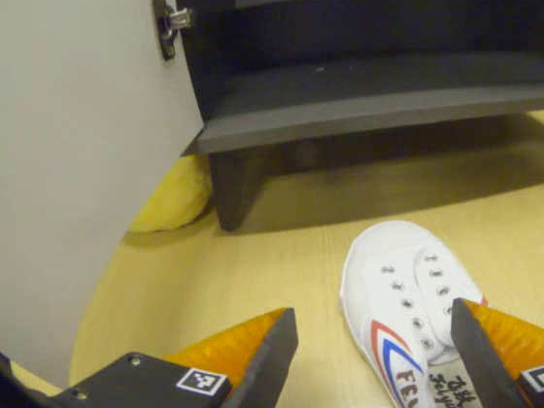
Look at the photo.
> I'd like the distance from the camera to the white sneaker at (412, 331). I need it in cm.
About 14.2 cm.
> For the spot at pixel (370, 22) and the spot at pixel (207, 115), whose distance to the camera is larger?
The spot at pixel (370, 22).
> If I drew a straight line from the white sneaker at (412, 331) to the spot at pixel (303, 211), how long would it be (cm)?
About 18.1 cm.
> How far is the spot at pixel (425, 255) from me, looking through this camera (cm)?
About 18.0 cm.
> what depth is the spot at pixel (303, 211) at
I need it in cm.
About 30.4 cm.
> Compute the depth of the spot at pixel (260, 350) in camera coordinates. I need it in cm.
About 12.0 cm.
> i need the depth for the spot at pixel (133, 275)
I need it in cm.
About 29.0 cm.
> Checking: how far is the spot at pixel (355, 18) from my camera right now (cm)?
About 36.3 cm.
